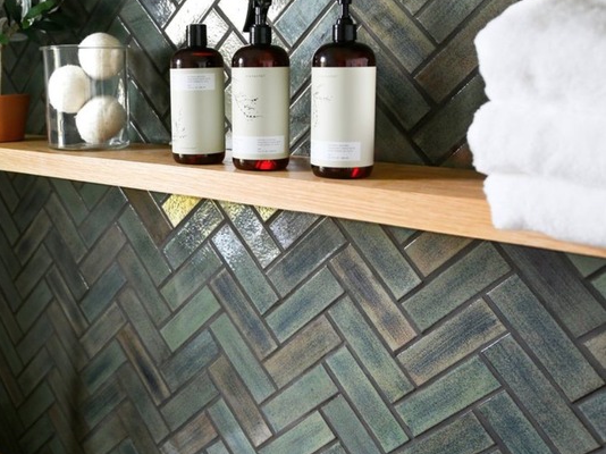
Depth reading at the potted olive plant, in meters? Approx. 1.6 metres
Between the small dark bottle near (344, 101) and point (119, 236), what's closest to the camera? The small dark bottle near (344, 101)
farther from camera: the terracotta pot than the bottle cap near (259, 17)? Yes
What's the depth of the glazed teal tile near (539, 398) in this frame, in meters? Approx. 1.2 metres
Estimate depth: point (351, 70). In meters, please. Approx. 1.2 metres
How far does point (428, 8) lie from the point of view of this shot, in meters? Approx. 1.3 metres
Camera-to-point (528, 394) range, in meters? Approx. 1.2 metres
